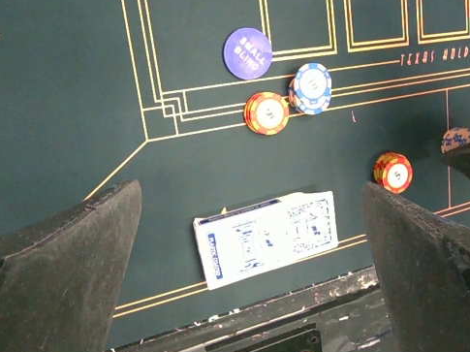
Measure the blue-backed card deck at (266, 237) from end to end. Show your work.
True span ≈ 14.3 cm
Edges: (199, 255), (334, 220)
Span in pixels = √((334 − 199)² + (255 − 220)²) = 139 px
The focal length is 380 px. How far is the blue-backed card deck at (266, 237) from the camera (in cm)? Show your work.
Depth = focal length × true span ÷ span in pixels = 380 × 14.3 ÷ 139 = 39.1 cm
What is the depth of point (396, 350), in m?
0.49
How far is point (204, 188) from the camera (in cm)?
36.4
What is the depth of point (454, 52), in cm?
44.1
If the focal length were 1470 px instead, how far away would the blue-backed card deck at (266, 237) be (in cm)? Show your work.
Depth = focal length × true span ÷ span in pixels = 1470 × 14.3 ÷ 139 = 151.2 cm
